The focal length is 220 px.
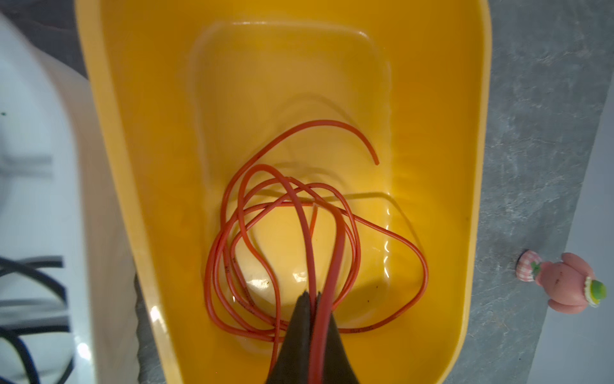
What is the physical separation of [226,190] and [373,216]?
4.53 inches

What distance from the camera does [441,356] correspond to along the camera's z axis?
0.472ft

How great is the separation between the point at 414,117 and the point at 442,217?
65 mm

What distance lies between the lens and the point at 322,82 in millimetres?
145

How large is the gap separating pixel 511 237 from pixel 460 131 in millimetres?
211

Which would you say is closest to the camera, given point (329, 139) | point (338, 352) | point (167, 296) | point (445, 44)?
point (338, 352)

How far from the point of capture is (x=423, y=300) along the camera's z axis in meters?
0.160

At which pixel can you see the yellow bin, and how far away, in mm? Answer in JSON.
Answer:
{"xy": [113, 139], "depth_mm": 67}

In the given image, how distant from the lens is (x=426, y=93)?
136 millimetres

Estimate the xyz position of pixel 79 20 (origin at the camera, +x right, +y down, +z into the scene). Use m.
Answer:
(-0.065, -0.043, 0.060)

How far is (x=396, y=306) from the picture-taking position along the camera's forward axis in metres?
0.176

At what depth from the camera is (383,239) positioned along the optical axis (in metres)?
0.184

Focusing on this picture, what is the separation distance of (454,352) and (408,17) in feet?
0.645

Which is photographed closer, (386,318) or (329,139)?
(329,139)

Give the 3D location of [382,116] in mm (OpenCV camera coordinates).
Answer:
(54, -48, 163)

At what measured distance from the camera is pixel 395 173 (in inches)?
6.65

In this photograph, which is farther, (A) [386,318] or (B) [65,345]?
(A) [386,318]

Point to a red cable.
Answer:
(327, 122)

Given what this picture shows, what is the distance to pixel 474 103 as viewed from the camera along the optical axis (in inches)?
4.45
